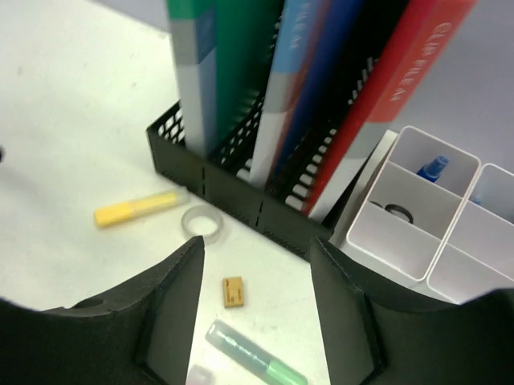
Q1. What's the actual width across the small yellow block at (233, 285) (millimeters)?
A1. 22 mm

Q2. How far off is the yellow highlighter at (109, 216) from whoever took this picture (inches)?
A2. 15.1 in

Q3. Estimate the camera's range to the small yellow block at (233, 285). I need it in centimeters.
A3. 36.5 cm

